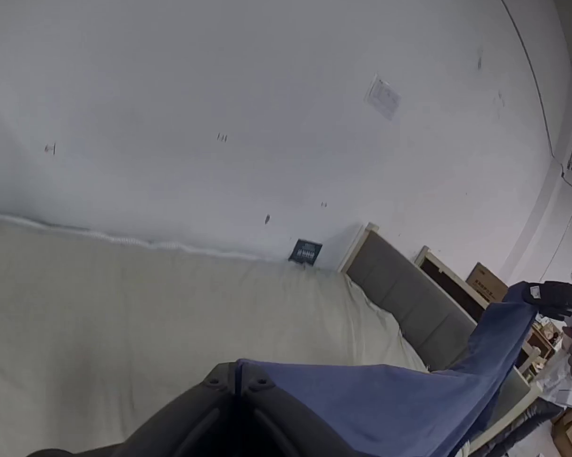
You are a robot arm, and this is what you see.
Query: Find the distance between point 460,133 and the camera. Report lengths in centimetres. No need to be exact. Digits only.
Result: 162
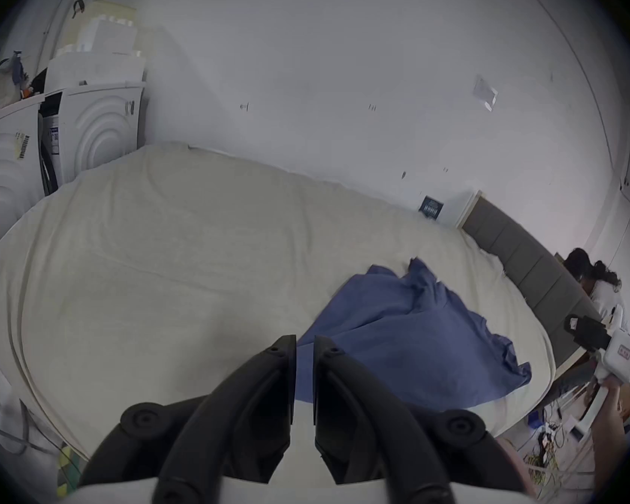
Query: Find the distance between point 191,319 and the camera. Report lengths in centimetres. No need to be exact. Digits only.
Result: 27
